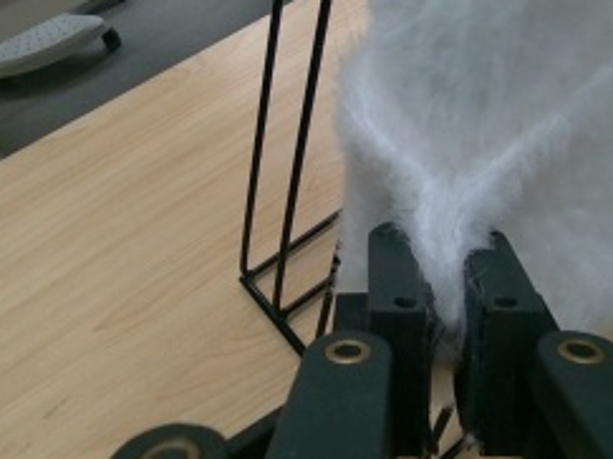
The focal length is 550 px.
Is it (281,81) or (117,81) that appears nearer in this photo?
(281,81)

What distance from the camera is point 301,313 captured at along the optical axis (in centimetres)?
24.9

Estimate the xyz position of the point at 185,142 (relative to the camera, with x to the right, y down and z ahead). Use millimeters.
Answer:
(-75, -54, 356)

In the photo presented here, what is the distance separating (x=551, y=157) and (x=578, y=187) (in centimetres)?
1.0

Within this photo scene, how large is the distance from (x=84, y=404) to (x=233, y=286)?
8.0cm

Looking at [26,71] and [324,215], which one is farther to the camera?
[26,71]

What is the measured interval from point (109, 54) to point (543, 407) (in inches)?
73.93

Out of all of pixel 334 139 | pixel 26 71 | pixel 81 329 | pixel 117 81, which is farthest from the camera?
pixel 26 71

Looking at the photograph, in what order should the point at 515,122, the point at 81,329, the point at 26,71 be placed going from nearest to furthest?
1. the point at 515,122
2. the point at 81,329
3. the point at 26,71

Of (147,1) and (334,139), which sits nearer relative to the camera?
(334,139)

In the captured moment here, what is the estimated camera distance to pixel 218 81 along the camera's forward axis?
1.292 feet

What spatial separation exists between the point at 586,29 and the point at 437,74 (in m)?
0.030

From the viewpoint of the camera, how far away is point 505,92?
10.4 cm

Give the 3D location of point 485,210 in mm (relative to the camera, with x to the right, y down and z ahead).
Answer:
(34, -4, 101)

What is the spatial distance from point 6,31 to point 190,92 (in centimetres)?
102.3

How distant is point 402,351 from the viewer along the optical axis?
7.7 centimetres

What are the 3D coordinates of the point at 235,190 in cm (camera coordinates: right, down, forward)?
(-3.8, -2.2, 31.5)

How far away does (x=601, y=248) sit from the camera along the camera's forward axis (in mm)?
113

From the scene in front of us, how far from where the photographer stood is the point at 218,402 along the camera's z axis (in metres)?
0.232

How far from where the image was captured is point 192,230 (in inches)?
11.90

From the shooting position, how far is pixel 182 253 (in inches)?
11.53

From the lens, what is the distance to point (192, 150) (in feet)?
1.146

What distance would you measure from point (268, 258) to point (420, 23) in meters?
0.184
